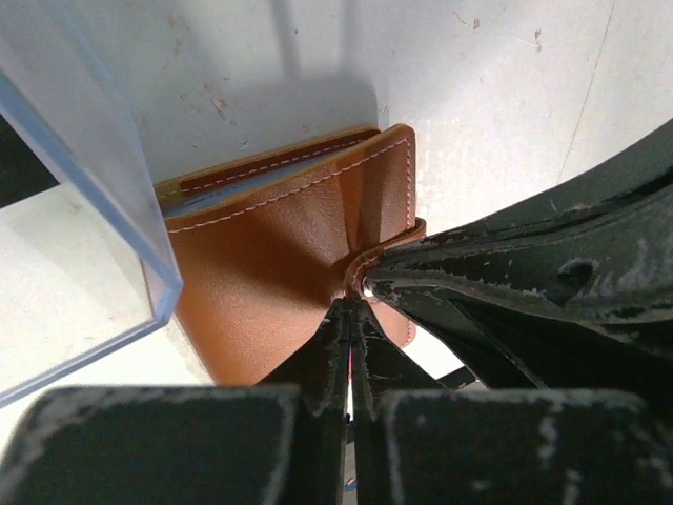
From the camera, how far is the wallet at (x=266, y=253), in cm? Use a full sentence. Measured from the camera, the wallet at (x=266, y=253) is 12.6 centimetres away.
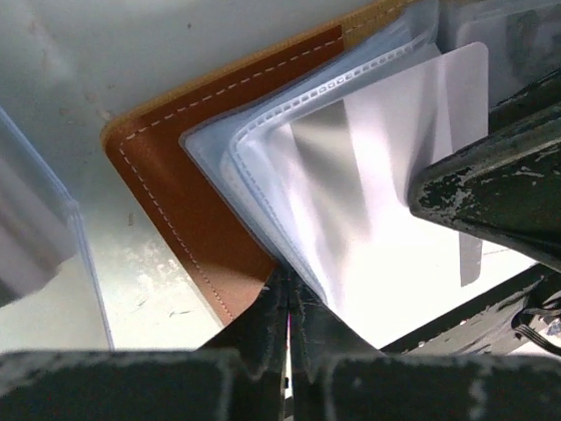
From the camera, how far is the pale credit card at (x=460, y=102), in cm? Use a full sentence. Measured from the camera, the pale credit card at (x=460, y=102) is 11.0 centimetres away.
